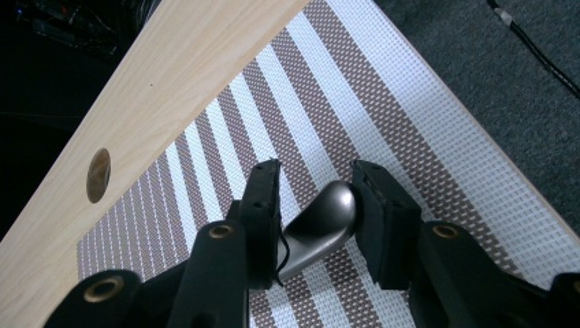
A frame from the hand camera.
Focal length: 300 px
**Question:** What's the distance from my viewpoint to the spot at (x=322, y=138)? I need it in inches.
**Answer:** 5.0

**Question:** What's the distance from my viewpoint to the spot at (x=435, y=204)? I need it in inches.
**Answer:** 3.9

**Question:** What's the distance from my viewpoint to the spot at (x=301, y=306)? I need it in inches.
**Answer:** 4.8

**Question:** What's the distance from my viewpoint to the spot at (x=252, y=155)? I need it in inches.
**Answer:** 6.0

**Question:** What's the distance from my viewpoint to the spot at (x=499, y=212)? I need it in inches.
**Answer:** 3.4

